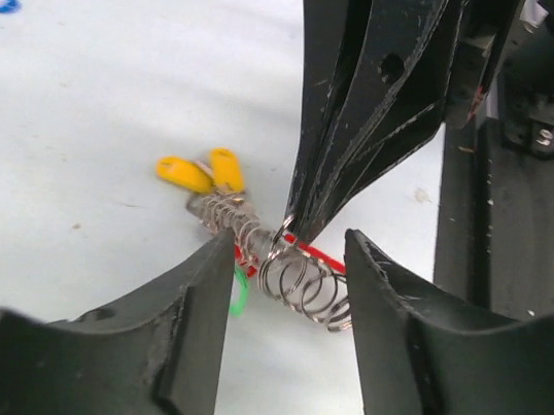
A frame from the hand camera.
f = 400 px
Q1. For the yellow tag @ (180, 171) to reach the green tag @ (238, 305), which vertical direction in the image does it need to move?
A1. down

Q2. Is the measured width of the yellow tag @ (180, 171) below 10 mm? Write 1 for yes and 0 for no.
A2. 0

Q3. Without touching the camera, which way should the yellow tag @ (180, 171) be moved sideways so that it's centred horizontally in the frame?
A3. right

